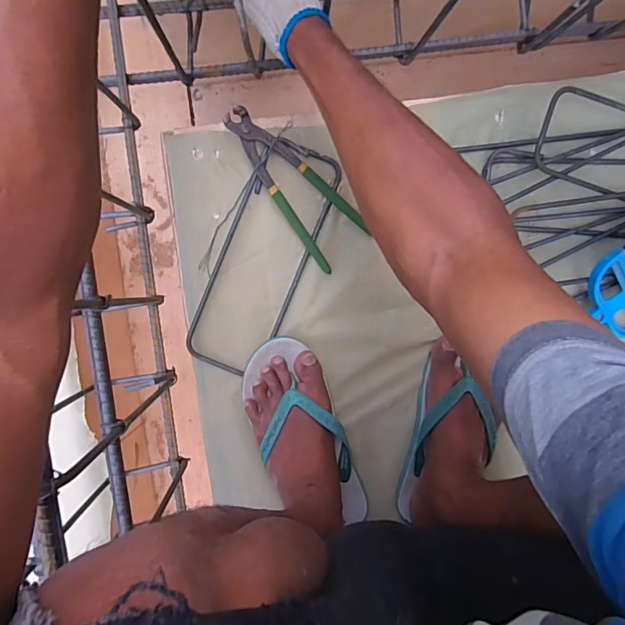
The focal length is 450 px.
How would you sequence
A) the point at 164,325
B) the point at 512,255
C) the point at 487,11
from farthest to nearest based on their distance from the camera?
the point at 164,325, the point at 487,11, the point at 512,255

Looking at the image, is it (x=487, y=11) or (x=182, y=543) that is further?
(x=487, y=11)

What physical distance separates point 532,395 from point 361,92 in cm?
26.8

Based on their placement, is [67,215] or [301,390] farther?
[301,390]

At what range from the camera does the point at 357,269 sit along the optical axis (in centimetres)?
57.7

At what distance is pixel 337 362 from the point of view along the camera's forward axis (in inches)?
23.24

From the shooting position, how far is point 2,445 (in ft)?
0.569

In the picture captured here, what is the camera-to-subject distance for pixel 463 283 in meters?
0.286

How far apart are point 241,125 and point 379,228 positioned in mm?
264

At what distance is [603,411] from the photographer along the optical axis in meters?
0.196

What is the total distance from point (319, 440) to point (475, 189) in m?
0.342

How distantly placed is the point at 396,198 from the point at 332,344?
282 millimetres

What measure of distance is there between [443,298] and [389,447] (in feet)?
1.186

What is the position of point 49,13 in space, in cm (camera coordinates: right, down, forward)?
(-11.1, -12.6, 18.9)

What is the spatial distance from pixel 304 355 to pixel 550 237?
346 millimetres

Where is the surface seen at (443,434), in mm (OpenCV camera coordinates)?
(156, 146, 534)

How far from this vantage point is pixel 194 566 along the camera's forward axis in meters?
0.187

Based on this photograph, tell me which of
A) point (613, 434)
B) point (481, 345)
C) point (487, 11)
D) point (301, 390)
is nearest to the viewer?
point (613, 434)

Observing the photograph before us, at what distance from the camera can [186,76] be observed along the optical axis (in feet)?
1.615

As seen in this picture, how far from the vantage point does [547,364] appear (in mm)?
221

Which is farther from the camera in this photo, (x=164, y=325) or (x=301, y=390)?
(x=164, y=325)

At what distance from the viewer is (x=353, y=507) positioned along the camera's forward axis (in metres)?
0.587

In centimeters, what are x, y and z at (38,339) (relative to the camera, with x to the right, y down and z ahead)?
(-12.5, 1.3, 20.6)
